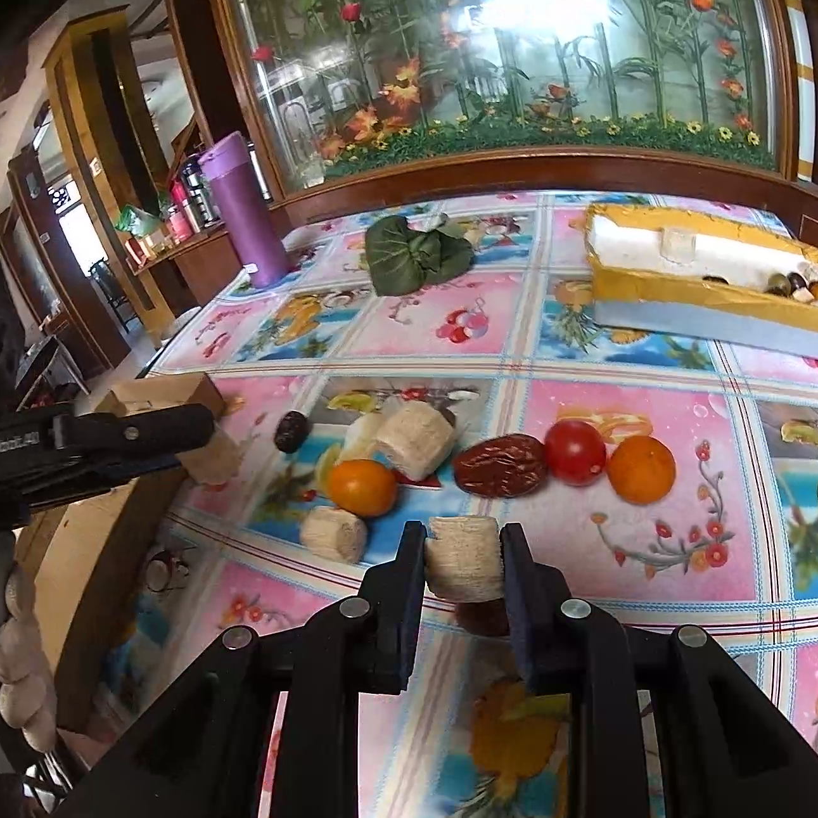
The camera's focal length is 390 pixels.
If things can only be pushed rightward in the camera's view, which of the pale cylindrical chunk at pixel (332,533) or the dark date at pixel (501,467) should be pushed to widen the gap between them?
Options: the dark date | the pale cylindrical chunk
the dark date
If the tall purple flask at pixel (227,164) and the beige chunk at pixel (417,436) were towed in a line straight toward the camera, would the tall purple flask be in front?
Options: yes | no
no
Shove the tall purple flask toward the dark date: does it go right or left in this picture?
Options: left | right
right
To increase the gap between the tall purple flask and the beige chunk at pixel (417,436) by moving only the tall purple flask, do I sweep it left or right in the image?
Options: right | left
left
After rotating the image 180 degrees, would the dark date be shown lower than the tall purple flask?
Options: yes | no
no
